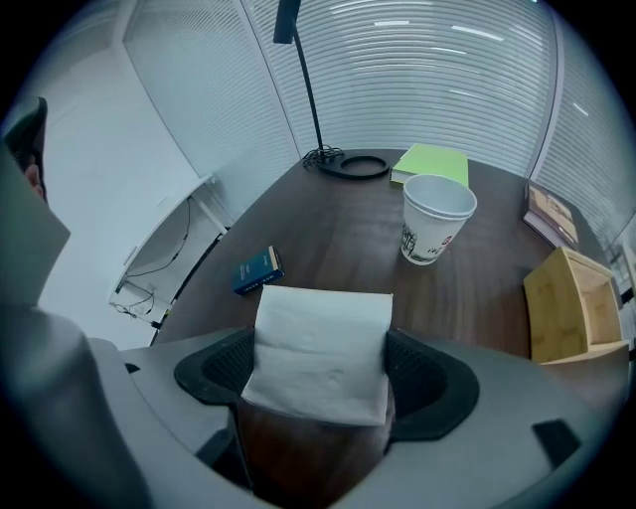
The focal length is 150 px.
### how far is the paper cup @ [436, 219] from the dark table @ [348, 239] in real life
Roughly 13 cm.

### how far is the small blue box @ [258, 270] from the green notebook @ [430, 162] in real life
Roughly 43 cm.

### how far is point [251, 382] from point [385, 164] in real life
Roughly 47 cm.

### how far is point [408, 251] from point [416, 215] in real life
Roughly 6 cm.

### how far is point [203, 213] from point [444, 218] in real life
Roughly 166 cm.

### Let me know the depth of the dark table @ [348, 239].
Roughly 23 cm.

